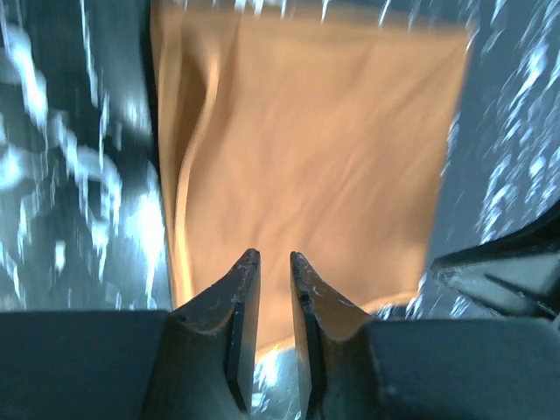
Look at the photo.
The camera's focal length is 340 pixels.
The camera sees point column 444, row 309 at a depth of 0.437 metres.
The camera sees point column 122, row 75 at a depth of 0.159 metres.
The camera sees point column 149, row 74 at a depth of 0.164 metres.
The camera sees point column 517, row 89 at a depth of 0.343 metres.
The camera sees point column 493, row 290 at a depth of 0.259 metres.
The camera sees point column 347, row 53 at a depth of 0.220 metres.
